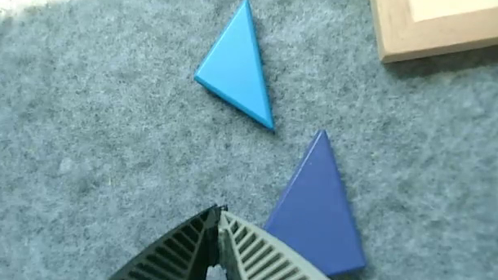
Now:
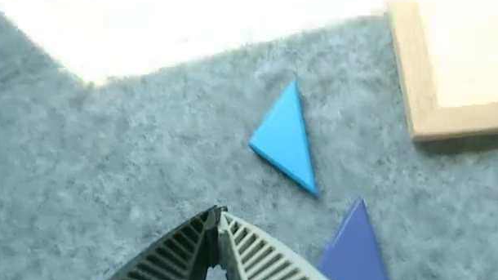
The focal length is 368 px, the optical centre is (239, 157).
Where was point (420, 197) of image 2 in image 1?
[389, 125]
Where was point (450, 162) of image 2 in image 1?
[423, 84]
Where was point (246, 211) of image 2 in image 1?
[195, 152]
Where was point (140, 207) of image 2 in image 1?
[74, 158]
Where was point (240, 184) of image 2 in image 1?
[187, 123]
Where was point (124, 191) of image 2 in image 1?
[55, 142]
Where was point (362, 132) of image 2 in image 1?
[326, 57]
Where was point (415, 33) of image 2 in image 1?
out of view
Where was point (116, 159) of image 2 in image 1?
[44, 107]
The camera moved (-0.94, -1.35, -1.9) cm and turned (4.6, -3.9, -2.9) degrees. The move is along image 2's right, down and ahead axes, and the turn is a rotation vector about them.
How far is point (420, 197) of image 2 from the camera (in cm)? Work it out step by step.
Match in image 1: (389, 125)
Lens distortion: small
Without the rotation = (389, 125) rotated by (-4.6, 3.9, 2.9) degrees = (419, 163)
Shift in y = 163 - 197 = -34 px
Pixels from centre = 163 - 157 = 6 px
Depth = (focal length * move down - pixels from centre * move ahead) / shift = (368 * (-1.35) - 6 * (-1.9)) / (-34) = (-496.8 - (-11.4)) / (-34) = -485.4 / (-34) = 14.3 cm
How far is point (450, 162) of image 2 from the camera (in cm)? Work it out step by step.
Match in image 1: (423, 84)
Lens distortion: small
Without the rotation = (423, 84) rotated by (-4.6, 3.9, 2.9) degrees = (456, 122)
Shift in y = 122 - 162 = -40 px
Pixels from centre = 122 - 157 = -35 px
Depth = (focal length * move down - pixels from centre * move ahead) / shift = (368 * (-1.35) - (-35) * (-1.9)) / (-40) = (-496.8 - 66.5) / (-40) = -563.3 / (-40) = 14.1 cm
